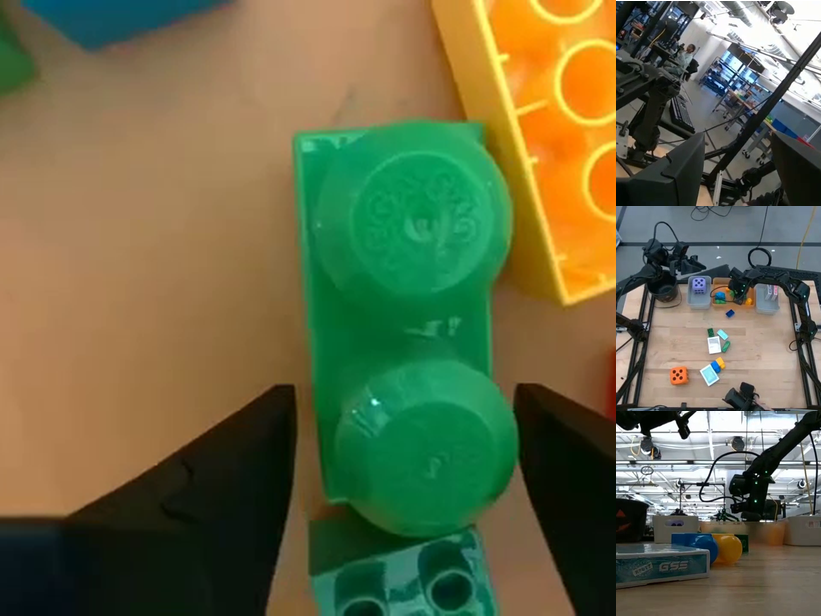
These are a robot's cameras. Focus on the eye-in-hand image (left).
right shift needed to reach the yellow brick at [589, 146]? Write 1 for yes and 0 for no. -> 1
